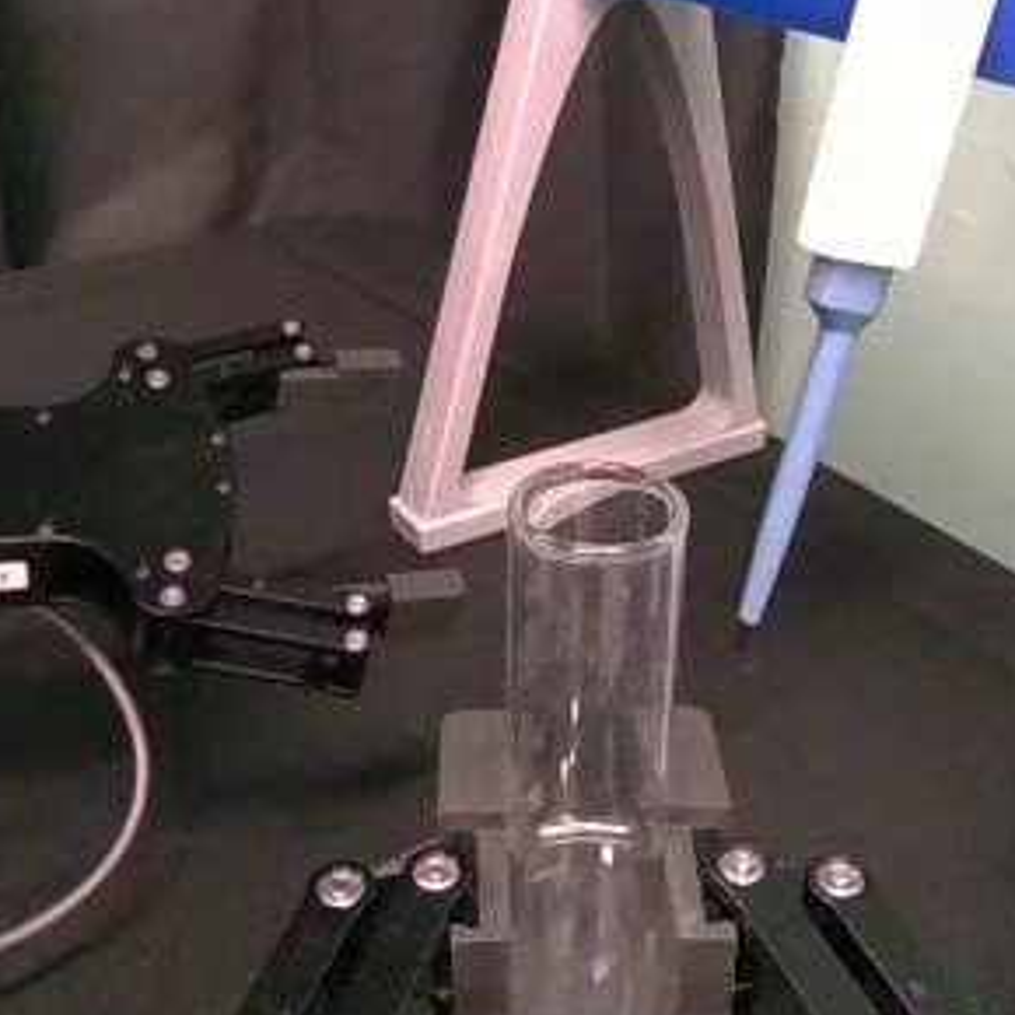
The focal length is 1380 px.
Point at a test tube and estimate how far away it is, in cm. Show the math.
Pixel: (586, 750)
Endpoints: (512, 747), (666, 747)
Size in the image = 666 - 512 = 154 px
Actual size ≈ 1.6 cm
Distance from the camera = focal length · actual size / size in the image = 1380 · 1.6 / 154 = 14.3 cm
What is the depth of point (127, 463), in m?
0.33
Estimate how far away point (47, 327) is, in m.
0.67
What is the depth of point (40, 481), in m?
0.33
